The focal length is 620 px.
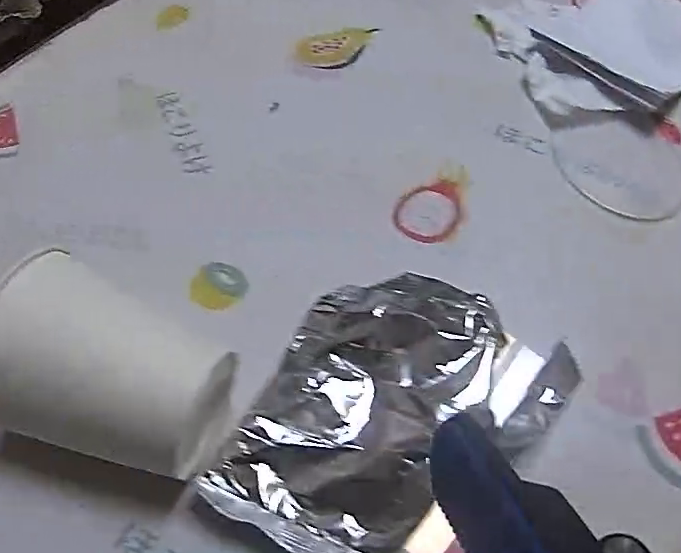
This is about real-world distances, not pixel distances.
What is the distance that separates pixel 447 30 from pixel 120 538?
1.233 feet

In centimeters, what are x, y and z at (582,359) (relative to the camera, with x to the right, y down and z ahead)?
(11.2, 3.7, 26.6)

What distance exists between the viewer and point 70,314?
7.98 inches

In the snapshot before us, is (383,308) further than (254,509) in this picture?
Yes

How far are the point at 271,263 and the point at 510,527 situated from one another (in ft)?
0.71

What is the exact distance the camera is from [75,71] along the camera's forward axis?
0.38 meters

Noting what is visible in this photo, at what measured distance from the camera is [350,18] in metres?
0.42

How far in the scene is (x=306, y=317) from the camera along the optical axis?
26.5 centimetres

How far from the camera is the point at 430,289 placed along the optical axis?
0.828ft

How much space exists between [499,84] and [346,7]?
133mm

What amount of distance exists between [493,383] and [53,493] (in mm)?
188

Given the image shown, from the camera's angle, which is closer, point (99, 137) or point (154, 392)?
point (154, 392)

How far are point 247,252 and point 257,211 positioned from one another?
0.03 m

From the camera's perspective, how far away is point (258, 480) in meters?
0.22

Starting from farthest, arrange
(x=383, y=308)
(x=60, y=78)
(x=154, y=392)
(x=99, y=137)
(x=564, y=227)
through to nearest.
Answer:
(x=60, y=78)
(x=99, y=137)
(x=564, y=227)
(x=383, y=308)
(x=154, y=392)

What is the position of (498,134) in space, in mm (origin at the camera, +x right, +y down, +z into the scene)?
(95, -81, 348)

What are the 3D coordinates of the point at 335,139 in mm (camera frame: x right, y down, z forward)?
(-1, -76, 342)

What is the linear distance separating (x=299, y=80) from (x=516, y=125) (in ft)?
0.45

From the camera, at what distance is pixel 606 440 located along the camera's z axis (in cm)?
24.3

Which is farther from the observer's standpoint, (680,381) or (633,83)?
(633,83)

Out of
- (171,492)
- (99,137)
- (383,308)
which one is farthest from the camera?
(99,137)

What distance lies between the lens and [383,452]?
220mm

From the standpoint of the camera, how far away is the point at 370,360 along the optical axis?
240 mm
